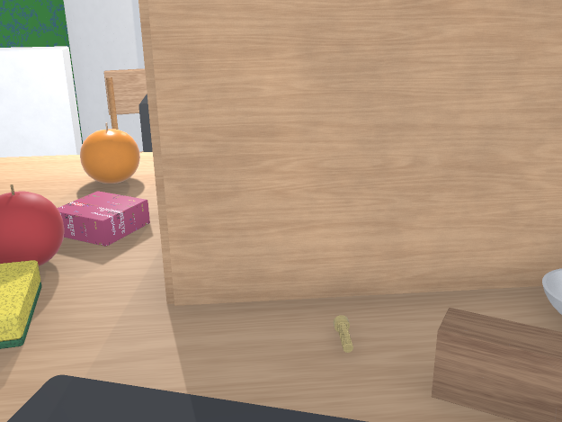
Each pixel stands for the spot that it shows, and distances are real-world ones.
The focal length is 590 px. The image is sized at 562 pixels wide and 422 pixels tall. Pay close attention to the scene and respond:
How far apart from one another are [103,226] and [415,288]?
0.33m

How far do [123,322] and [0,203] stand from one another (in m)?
0.18

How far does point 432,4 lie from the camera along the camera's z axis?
443 millimetres

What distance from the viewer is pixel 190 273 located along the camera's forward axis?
0.50 meters

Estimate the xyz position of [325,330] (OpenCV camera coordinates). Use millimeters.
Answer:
(35, 96, 473)

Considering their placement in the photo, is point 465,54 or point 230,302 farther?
point 230,302

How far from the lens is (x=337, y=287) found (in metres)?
0.52

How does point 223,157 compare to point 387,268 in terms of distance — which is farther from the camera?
point 387,268

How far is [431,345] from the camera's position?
1.484 feet

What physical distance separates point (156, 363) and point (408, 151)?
25.9 centimetres

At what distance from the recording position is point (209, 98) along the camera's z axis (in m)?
0.45

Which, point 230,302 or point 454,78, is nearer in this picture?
point 454,78

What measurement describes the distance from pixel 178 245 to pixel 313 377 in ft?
0.53

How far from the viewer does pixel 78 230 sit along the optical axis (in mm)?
644

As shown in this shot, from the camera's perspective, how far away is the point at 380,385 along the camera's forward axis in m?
0.41

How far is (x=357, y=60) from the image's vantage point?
453 millimetres

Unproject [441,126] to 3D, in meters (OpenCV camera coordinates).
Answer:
(0.130, -0.068, 0.477)
